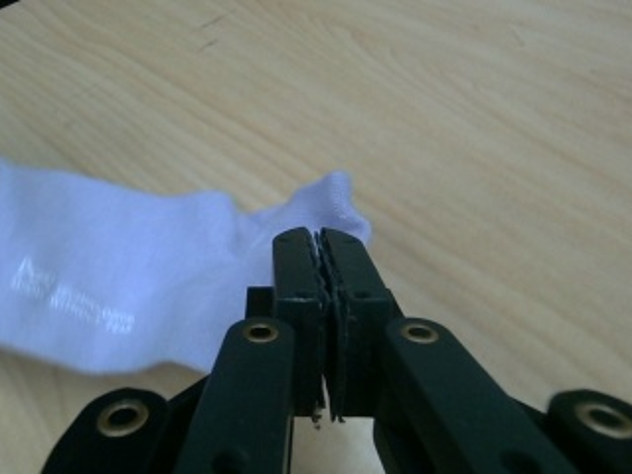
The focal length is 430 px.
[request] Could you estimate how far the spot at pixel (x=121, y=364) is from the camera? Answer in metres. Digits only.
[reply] 0.132
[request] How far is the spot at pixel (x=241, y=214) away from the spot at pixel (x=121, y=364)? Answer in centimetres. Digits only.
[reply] 7.6
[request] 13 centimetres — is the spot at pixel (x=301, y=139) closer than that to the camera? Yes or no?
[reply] No.
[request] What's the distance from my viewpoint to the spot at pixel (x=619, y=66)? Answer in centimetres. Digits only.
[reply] 24.2
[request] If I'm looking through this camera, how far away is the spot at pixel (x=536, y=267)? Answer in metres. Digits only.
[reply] 0.170
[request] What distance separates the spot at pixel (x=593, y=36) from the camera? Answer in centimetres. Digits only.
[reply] 25.9
